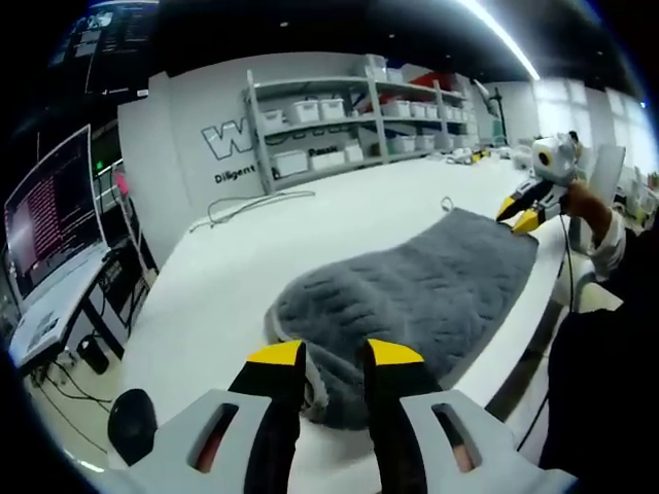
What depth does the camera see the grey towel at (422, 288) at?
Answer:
0.199 m
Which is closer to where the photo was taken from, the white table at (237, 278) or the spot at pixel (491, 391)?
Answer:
the spot at pixel (491, 391)
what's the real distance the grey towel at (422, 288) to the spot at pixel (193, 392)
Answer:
0.252 m
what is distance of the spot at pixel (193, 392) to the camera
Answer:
0.144 m
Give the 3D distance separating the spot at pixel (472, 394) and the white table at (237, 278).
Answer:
0.359 m
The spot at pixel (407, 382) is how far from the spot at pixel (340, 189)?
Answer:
0.831 m
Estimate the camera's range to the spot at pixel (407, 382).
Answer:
0.067 m
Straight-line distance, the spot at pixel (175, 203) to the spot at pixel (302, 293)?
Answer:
2.841 m
